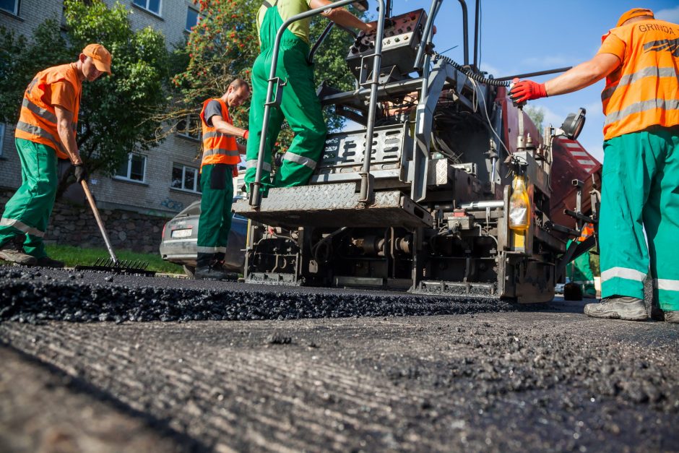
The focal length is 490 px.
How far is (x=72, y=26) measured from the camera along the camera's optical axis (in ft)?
48.7

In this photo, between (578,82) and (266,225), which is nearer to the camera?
(578,82)

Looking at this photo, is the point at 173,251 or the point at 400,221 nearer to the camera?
the point at 400,221

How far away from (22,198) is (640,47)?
4.97 m

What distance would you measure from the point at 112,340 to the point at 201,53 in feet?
48.6

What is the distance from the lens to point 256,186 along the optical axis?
3971 millimetres

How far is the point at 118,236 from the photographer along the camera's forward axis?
17438mm

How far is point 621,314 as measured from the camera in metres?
3.16

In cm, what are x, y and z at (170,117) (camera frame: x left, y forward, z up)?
(464, 1336, 299)

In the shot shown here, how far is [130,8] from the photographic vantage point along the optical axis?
61.9 feet

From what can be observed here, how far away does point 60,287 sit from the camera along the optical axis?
1694 mm

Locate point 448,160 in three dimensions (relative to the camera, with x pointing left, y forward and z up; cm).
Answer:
(-98, 440, 60)

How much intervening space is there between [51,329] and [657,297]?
3527 mm

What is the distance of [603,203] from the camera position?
3.33 meters

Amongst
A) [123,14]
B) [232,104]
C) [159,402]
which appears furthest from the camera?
[123,14]

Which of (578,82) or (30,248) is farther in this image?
(30,248)

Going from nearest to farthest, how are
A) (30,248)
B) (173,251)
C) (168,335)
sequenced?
1. (168,335)
2. (30,248)
3. (173,251)

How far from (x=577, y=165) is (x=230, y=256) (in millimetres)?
5260

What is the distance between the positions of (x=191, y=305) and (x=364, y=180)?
5.81 feet

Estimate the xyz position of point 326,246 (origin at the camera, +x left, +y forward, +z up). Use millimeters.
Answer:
(129, 4723, -189)

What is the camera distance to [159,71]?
15.2 m

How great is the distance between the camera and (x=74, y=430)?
0.53 m

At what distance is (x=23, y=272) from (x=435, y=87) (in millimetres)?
3233
